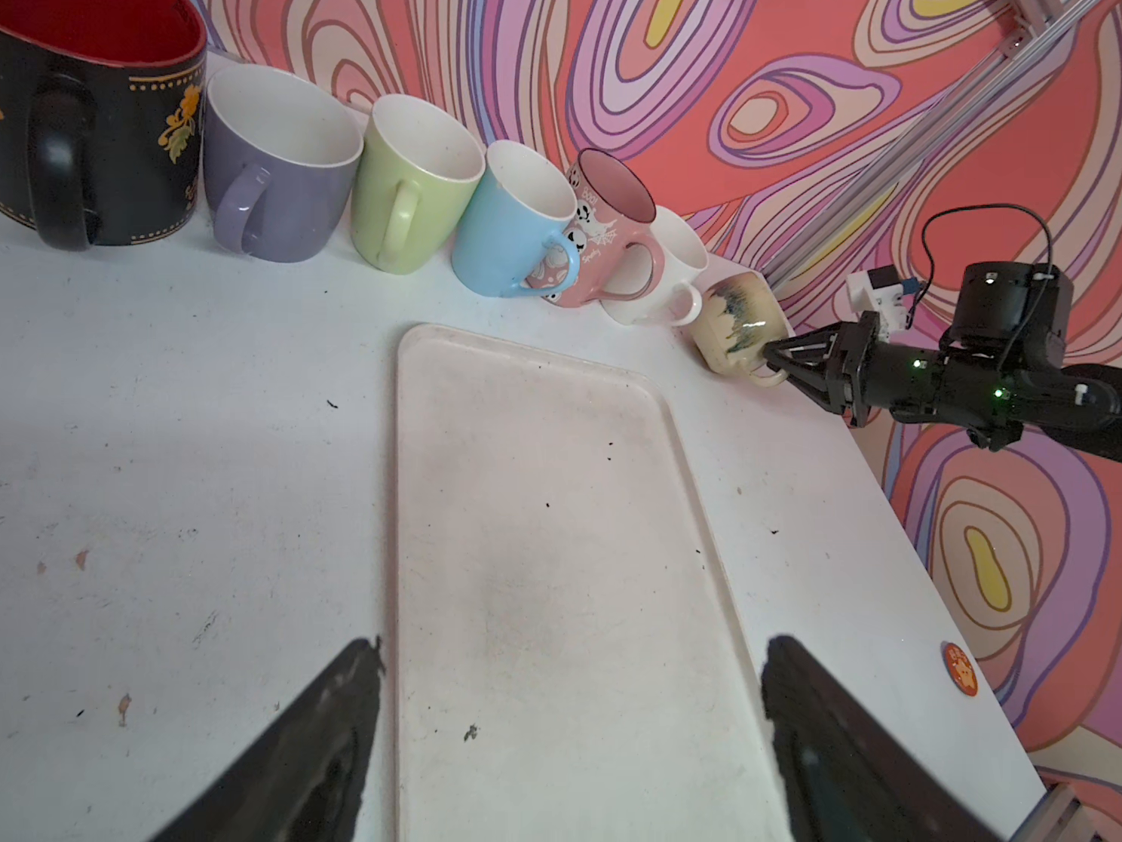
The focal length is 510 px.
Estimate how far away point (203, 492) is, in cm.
26.1
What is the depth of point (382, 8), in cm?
47.8
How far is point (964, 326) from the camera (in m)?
0.420
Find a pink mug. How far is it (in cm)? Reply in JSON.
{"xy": [615, 211], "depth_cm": 42.7}
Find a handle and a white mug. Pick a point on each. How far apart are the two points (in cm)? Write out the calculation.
Handle: at (243, 192), depth ≈ 28.3 cm
White mug: at (691, 259), depth ≈ 52.6 cm
Offset in the image plane ≈ 30.8 cm
Depth offset = 52.6 - 28.3 = 24.3 cm
Straight-line distance = √(offset in the image plane² + depth offset²) = √(30.8² + 24.3²) = 39.2 cm
